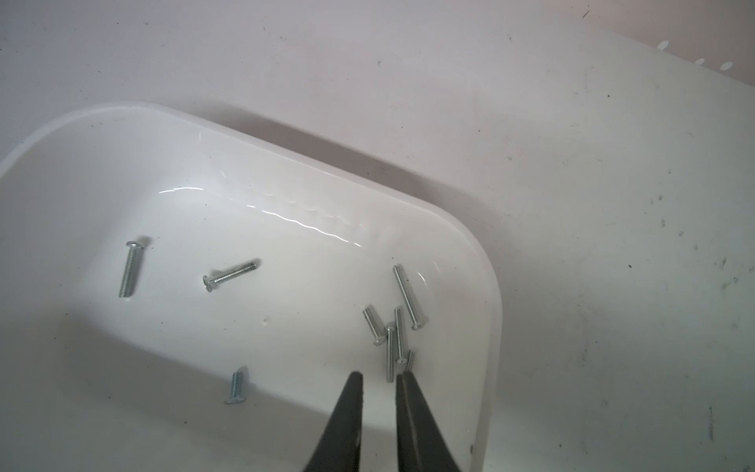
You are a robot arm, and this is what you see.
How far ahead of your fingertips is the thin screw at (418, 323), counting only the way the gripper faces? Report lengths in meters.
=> 0.079
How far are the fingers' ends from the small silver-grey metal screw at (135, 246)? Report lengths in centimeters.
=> 18.5
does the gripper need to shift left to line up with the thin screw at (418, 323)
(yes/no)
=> no
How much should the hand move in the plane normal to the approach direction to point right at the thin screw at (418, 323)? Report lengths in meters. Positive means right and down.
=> [0.028, 0.048]
